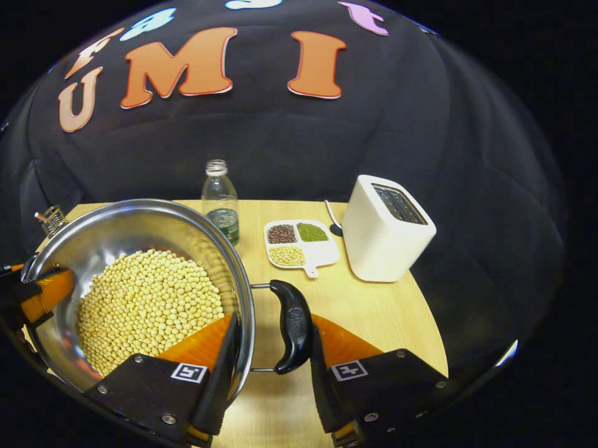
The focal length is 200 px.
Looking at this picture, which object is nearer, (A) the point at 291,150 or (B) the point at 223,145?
(B) the point at 223,145

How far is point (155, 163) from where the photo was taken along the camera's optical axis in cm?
51.6

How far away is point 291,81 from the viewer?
44.1cm

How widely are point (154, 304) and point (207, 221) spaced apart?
0.378 feet

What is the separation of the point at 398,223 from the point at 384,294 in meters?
0.168

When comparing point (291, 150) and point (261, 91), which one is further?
point (291, 150)

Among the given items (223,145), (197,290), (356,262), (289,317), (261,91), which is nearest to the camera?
(289,317)

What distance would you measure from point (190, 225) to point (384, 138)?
721 millimetres

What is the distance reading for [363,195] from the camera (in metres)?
0.392

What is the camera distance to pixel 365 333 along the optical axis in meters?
0.276

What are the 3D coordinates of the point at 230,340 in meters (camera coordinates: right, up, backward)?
(-0.035, -0.075, -0.089)

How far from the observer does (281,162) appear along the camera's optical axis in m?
0.633

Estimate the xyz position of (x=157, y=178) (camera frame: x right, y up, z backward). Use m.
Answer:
(-0.491, 0.191, -0.555)

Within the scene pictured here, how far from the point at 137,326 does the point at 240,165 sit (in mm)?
595

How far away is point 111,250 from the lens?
0.170m

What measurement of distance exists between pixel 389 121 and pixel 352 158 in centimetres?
22.7

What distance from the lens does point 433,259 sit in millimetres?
673

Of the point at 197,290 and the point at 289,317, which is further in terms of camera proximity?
the point at 197,290

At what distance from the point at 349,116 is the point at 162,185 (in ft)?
2.299

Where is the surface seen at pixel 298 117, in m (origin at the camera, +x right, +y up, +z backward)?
(0.011, 0.370, -0.535)

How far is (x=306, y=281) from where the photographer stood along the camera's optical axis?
36.2 cm

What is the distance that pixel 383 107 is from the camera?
538 millimetres

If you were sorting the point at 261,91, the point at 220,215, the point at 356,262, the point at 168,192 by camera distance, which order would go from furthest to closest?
the point at 168,192 > the point at 261,91 > the point at 356,262 > the point at 220,215
